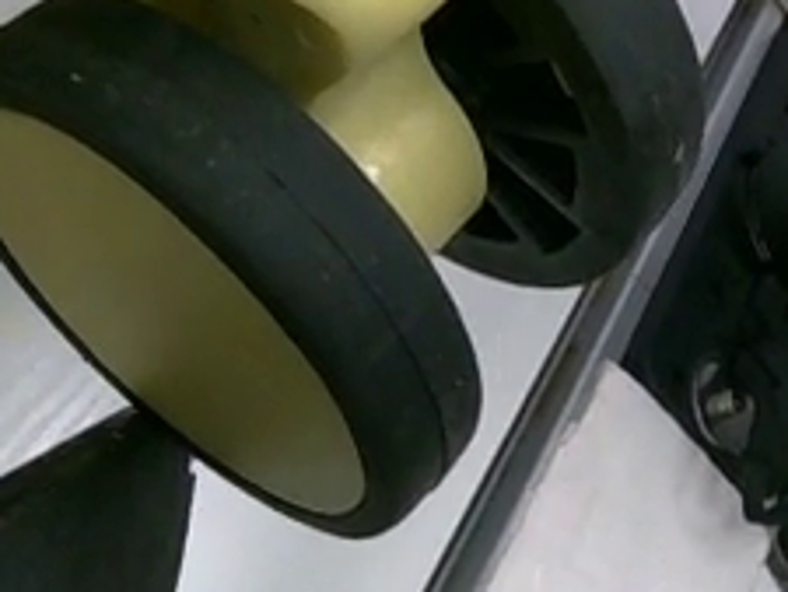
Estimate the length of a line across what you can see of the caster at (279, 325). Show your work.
Physical size ≈ 4.7 cm
Edge pixels: (0, 28), (432, 488)
Size in pixels = √((432 − 0)² + (488 − 28)²) = 631 px
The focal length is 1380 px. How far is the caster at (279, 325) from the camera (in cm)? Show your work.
Depth = focal length × physical size ÷ size in pixels = 1380 × 4.7 ÷ 631 = 10.3 cm
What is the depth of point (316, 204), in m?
0.10
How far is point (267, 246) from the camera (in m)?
0.10
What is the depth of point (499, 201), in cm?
14.1
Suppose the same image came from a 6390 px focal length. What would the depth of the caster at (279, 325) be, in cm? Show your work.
Depth = focal length × physical size ÷ size in pixels = 6390 × 4.7 ÷ 631 = 47.6 cm
